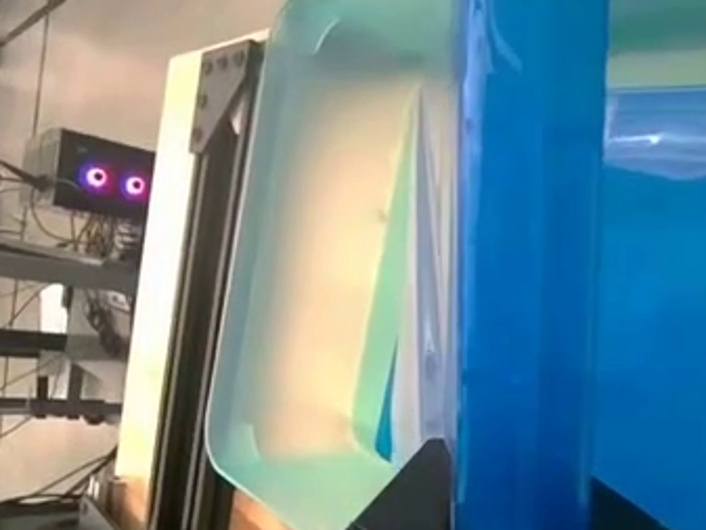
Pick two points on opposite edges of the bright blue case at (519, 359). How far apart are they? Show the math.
True size: about 1.3 cm
Endpoints: (459, 358), (586, 361)
Size in pixels = sqrt((586 - 459)^2 + (361 - 358)^2) = 127 px
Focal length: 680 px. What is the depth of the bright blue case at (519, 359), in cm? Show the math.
Depth = focal length * true size / size in pixels = 680 * 1.3 / 127 = 7.0 cm
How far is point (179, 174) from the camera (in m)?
0.466
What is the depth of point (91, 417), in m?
2.581
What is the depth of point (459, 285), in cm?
6.8
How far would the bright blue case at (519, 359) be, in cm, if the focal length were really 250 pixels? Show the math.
Depth = focal length * true size / size in pixels = 250 * 1.3 / 127 = 2.6 cm
